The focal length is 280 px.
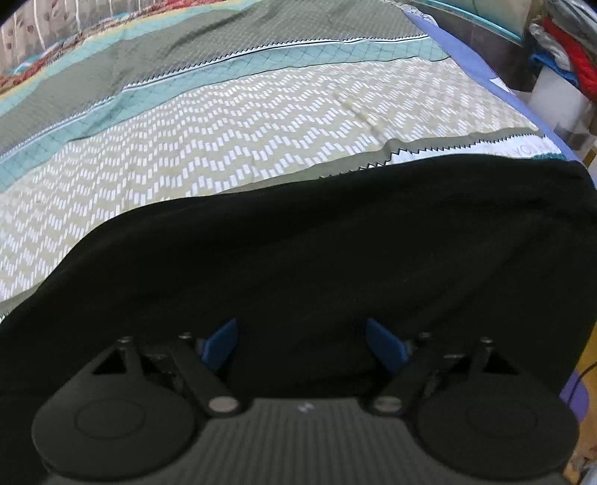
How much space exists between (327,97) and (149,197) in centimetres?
22.4

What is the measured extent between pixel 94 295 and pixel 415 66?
53.1 cm

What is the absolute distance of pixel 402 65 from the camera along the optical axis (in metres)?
0.370

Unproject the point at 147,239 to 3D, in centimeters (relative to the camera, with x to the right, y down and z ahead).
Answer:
(-9.6, -1.0, 15.0)

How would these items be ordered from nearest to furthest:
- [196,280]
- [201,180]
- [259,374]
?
[259,374], [196,280], [201,180]

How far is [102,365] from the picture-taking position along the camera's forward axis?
7.0 cm

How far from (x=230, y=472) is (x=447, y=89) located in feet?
1.516

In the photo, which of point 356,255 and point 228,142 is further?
point 228,142

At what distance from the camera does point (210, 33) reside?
1.180ft

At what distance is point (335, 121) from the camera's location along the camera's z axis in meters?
0.255

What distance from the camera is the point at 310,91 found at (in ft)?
0.981

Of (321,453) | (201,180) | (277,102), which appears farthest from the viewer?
(277,102)

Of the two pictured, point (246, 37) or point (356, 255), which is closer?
point (356, 255)

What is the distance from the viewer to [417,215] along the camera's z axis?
0.564 feet

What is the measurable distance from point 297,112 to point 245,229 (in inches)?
7.04

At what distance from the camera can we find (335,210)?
0.168m

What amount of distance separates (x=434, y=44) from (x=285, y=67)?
334 mm

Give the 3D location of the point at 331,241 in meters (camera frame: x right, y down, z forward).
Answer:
(0.015, -0.009, 0.163)

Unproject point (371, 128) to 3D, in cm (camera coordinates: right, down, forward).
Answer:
(6.3, -12.3, 24.2)

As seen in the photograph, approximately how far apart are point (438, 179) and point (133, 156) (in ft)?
0.977

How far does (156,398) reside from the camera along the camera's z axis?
0.057 m

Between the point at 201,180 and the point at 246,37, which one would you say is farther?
the point at 246,37

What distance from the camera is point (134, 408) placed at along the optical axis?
52 millimetres
